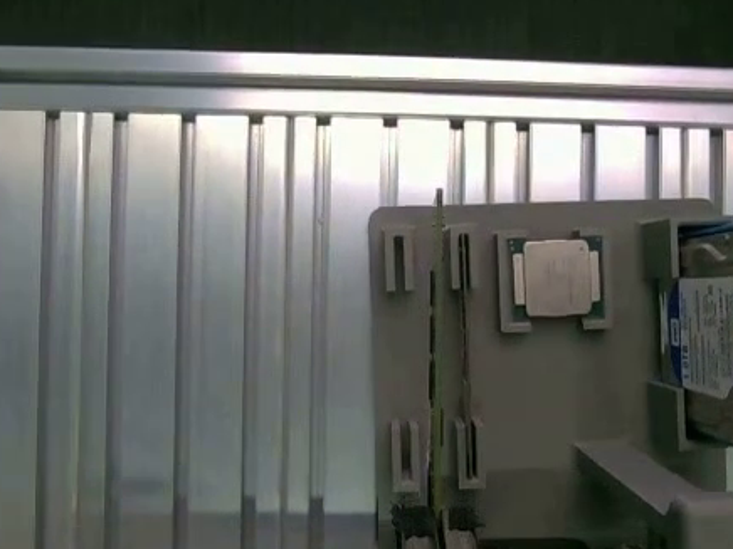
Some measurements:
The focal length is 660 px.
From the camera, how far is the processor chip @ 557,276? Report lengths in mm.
369 mm

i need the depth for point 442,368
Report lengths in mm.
381 mm

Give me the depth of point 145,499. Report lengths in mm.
392 mm

